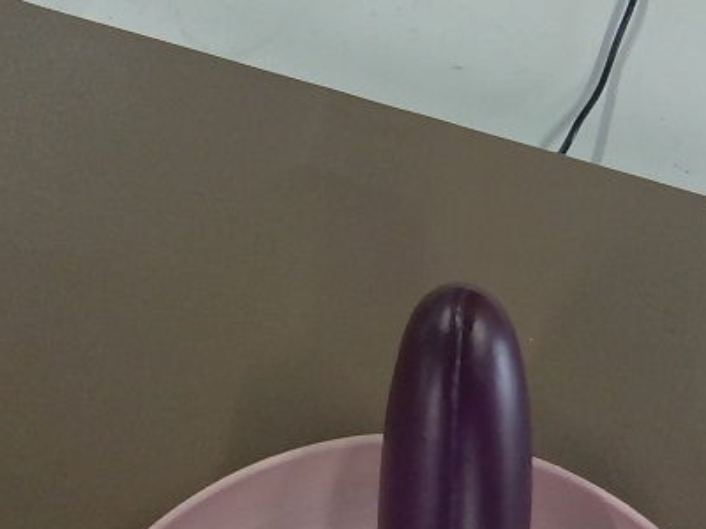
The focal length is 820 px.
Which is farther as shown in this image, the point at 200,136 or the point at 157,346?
the point at 200,136

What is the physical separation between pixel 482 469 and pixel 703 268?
133 millimetres

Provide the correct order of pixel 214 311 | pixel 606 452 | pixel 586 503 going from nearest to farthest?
pixel 586 503 → pixel 606 452 → pixel 214 311

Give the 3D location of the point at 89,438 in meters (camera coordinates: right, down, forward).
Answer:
(-0.090, 0.059, 0.282)

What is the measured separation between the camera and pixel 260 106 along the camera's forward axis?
0.31m

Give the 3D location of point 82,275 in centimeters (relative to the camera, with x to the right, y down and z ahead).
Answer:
(-9.7, 0.4, 29.8)

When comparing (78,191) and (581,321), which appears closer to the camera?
(581,321)

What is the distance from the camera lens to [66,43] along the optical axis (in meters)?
0.32

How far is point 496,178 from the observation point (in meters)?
0.30

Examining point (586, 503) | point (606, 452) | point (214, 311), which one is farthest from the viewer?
point (214, 311)

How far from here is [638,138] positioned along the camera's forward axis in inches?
15.90

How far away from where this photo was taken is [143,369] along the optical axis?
0.29 meters

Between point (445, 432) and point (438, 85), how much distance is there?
0.26 metres

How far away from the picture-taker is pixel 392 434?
0.696ft

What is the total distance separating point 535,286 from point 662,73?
0.19 metres

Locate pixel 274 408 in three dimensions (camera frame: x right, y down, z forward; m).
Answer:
(-0.027, 0.049, 0.281)

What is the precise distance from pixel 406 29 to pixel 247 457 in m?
0.25

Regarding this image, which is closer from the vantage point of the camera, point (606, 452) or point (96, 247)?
point (606, 452)

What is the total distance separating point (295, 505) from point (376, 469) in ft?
0.09

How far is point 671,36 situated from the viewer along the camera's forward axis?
0.42 meters

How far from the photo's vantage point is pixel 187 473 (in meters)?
0.28

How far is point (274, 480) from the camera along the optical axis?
249mm

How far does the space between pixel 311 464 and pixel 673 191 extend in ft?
0.53
